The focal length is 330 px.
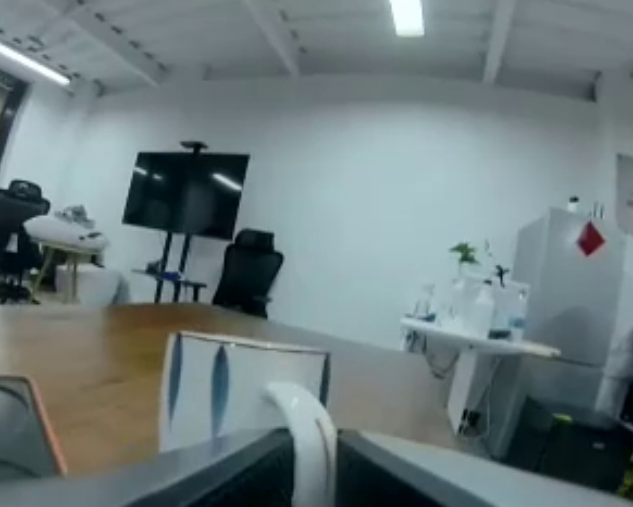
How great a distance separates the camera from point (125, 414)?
0.229 m

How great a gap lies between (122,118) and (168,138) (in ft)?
2.973

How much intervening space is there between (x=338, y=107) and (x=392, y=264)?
1467 mm

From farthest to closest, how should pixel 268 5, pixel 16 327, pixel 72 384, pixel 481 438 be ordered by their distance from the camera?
pixel 268 5
pixel 481 438
pixel 16 327
pixel 72 384

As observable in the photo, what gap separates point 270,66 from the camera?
306.0 cm

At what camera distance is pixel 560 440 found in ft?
3.348

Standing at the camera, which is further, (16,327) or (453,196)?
(453,196)

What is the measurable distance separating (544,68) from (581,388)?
251.8 cm

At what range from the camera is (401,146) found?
100.93 inches

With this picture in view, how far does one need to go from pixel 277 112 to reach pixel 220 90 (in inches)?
30.20

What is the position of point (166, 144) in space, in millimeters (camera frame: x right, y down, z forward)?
(-1575, -1160, 3222)

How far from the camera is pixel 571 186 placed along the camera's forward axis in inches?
83.44

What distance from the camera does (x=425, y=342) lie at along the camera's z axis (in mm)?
2156

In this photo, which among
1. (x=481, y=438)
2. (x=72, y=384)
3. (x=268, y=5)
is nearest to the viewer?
(x=72, y=384)

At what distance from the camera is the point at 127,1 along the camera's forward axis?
2358 mm

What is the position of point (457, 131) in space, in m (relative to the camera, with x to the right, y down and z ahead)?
(1.131, -0.990, 2.456)

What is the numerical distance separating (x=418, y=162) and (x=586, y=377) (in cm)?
189.0

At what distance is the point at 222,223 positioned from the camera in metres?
2.532

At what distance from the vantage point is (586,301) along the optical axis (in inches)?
59.22

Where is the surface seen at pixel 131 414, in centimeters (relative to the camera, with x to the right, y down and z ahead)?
(-15.5, 13.2, 23.4)

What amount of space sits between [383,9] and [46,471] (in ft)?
9.710

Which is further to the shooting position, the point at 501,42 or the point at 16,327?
the point at 501,42

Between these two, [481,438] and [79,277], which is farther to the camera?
[79,277]
